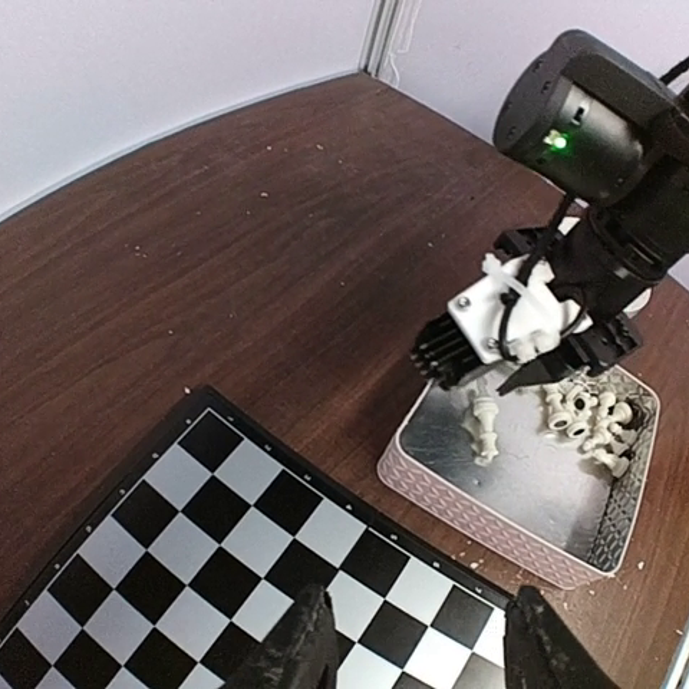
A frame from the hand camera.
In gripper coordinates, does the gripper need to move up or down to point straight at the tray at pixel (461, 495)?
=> down
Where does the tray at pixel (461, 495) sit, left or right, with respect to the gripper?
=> right
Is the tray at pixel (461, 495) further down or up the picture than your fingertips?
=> up
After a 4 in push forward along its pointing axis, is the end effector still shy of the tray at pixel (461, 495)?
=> yes
